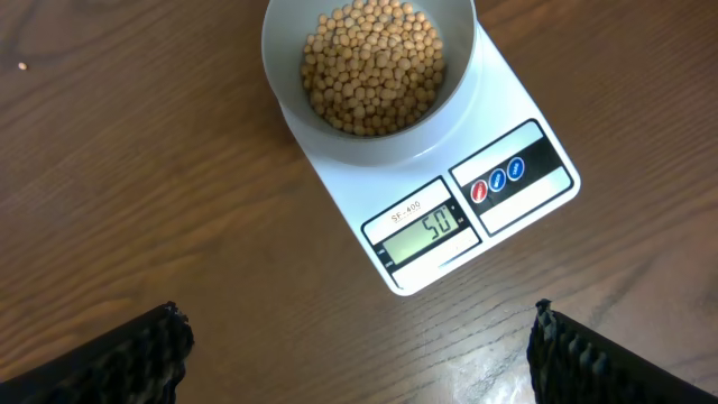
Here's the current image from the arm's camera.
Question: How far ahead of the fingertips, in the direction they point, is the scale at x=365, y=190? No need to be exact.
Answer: About 17cm along the axis.

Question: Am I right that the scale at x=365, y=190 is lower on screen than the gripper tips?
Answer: Nope.

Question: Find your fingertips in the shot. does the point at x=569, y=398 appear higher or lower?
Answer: In the shot, the point at x=569, y=398 appears lower than the fingertips.

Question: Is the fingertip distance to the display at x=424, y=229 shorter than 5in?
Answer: nope

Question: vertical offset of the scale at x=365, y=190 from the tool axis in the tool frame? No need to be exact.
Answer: The TCP, moving up or down in the gripper's frame to center on the scale at x=365, y=190, needs to go 3cm down.

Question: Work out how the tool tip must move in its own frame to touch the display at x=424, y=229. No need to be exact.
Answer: It's 4cm to the right, 6cm down and 15cm forward in the gripper's frame.

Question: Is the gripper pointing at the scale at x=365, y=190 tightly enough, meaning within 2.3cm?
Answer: nope

